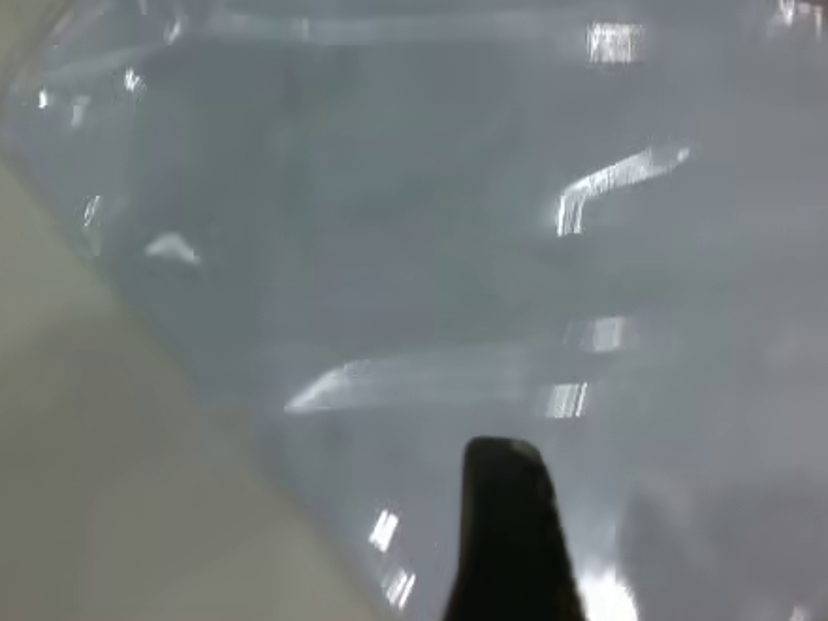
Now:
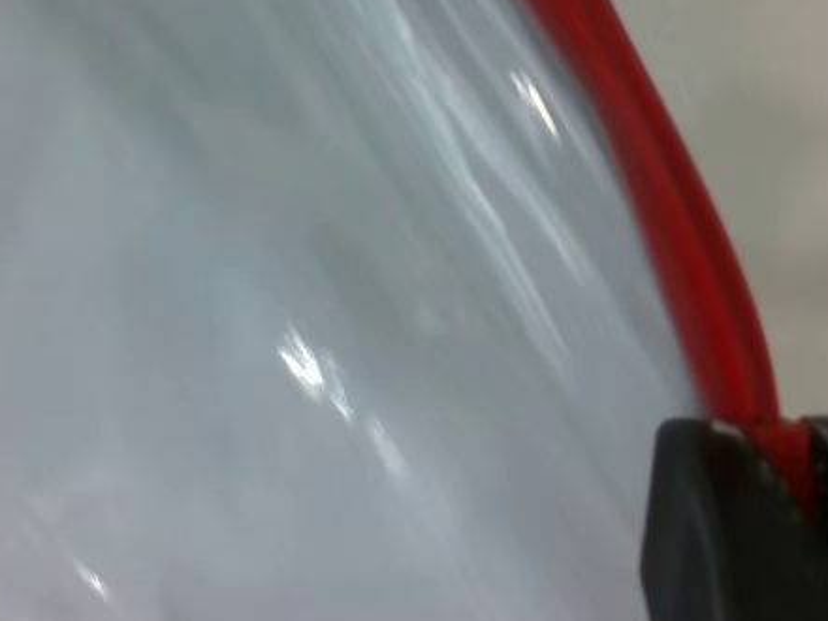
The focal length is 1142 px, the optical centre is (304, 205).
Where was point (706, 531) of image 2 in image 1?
on the gripper
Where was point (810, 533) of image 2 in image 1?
on the gripper
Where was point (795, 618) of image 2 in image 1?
on the gripper
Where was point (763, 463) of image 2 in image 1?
on the gripper
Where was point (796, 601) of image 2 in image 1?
on the gripper
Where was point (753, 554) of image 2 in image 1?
on the gripper
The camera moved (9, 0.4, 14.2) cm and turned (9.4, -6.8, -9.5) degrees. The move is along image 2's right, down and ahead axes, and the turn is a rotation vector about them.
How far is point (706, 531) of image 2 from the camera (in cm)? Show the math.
Match in image 1: it moves with the camera, so can't triangulate
Estimated depth: about 11.8 cm
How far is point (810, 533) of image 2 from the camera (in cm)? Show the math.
Match in image 1: it moves with the camera, so can't triangulate
Estimated depth: about 10.2 cm
